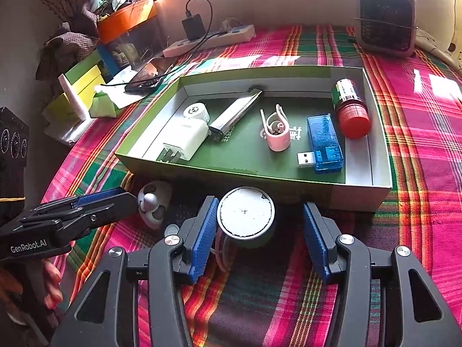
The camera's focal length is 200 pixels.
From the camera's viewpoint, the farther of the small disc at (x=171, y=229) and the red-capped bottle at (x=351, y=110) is the red-capped bottle.
